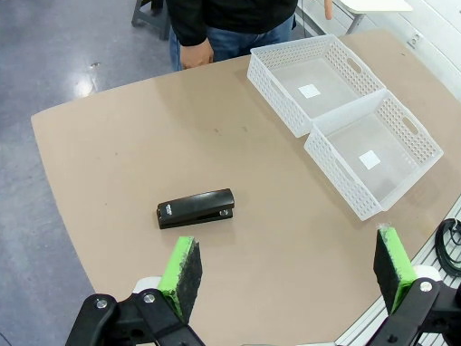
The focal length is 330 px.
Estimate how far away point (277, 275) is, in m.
0.49
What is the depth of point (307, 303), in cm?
48.0
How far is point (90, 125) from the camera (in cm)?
51.7
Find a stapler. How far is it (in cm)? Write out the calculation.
Pixel: (196, 206)
Endpoints: (156, 215), (233, 202)
Size in the image = √((233 − 156)² + (215 − 202)²) = 78 px
Real size ≈ 11.6 cm
Distance from the camera = focal length × real size / size in the image = 330 × 11.6 / 78 = 49.1 cm
